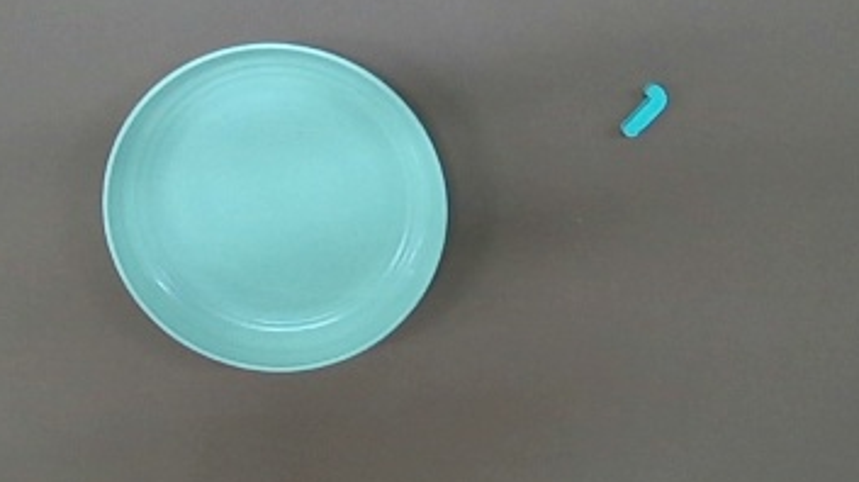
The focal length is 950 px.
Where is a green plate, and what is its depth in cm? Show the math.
Pixel: (276, 186)
Opposite edges: (105, 208), (446, 208)
Size in the image = 446 - 105 = 341 px
Physical size ≈ 19.6 cm
Depth = focal length · physical size / size in the image = 950 · 19.6 / 341 = 54.6 cm
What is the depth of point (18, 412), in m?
0.610
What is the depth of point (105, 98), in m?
0.549
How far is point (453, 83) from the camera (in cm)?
54.4
